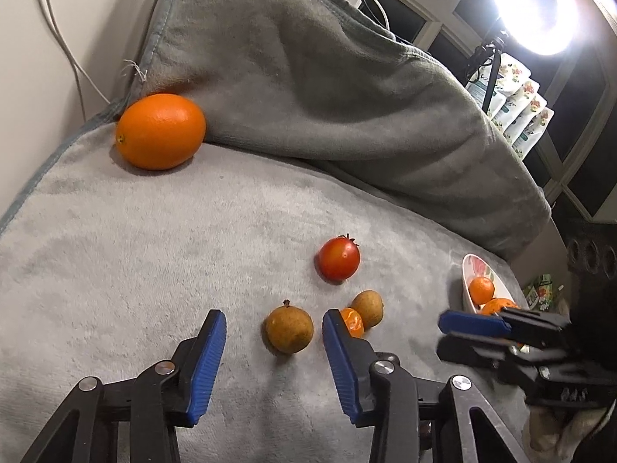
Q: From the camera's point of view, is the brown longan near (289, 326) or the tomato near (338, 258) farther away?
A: tomato
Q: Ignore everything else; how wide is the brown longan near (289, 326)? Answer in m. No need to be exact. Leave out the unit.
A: 0.03
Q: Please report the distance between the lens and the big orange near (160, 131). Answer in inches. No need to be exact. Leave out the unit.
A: 7
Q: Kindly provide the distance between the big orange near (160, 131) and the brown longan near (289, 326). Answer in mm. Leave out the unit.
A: 158
